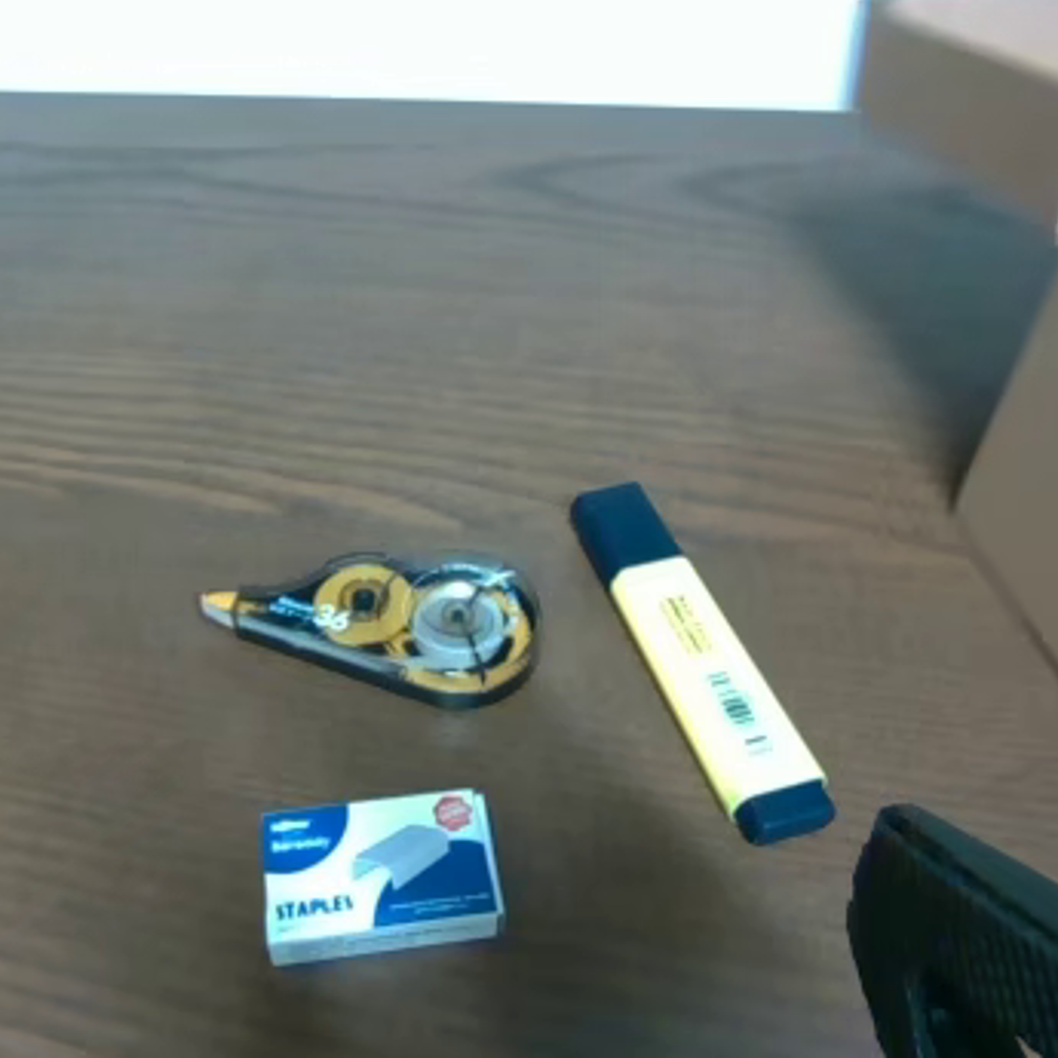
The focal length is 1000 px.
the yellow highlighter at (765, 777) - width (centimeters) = 2.4
